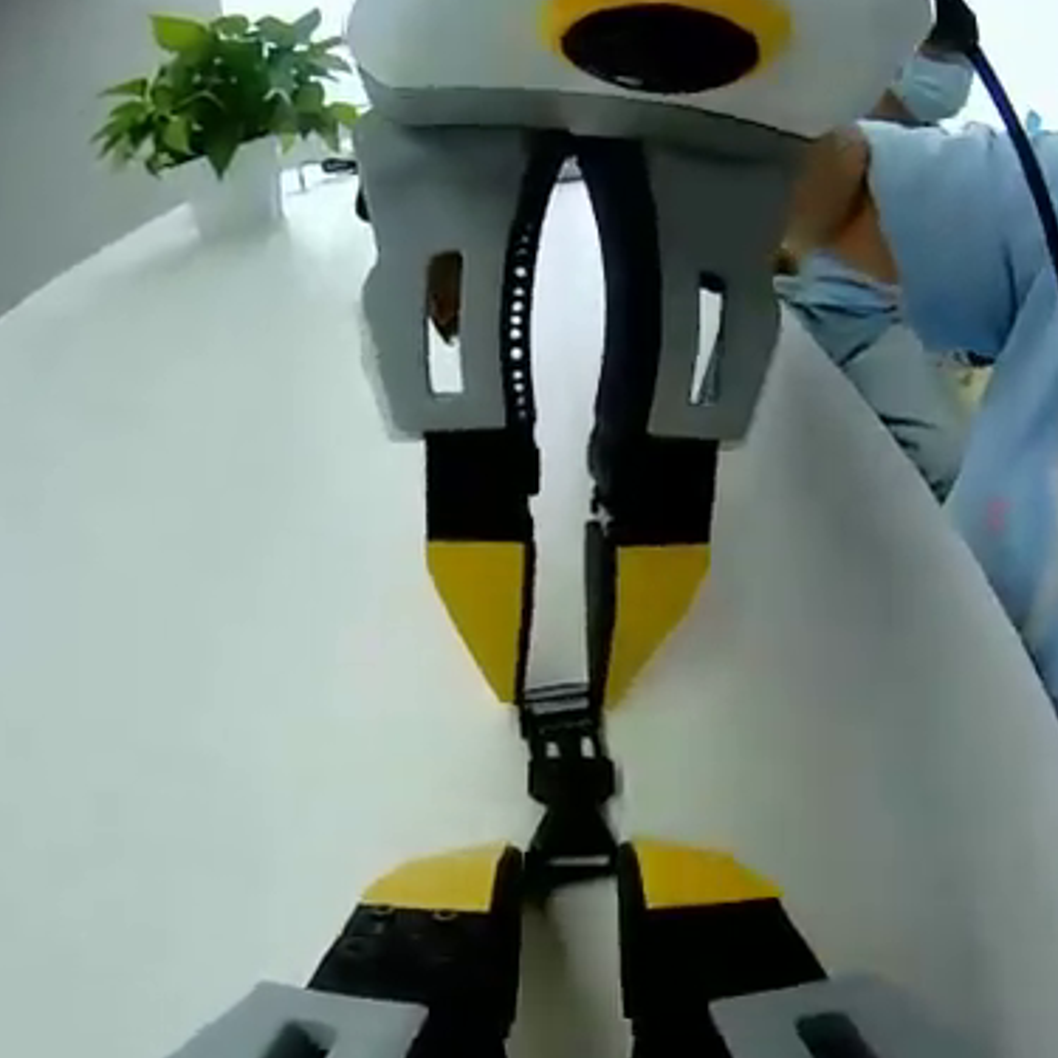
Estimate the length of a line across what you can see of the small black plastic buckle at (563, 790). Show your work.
Physical size ≈ 2.1 cm
Endpoints: (528, 792), (616, 788)
Size in pixels = √((616 - 528)² + (792 - 788)²) = 88 px
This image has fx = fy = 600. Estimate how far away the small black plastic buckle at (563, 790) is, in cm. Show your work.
Depth = focal length × physical size / size in pixels = 600 × 2.1 / 88 = 14.3 cm
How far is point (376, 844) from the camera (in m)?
0.127
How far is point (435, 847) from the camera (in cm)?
12.7
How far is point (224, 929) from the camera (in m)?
0.108
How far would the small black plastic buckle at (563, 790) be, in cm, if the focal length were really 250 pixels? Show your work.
Depth = focal length × physical size / size in pixels = 250 × 2.1 / 88 = 6.0 cm
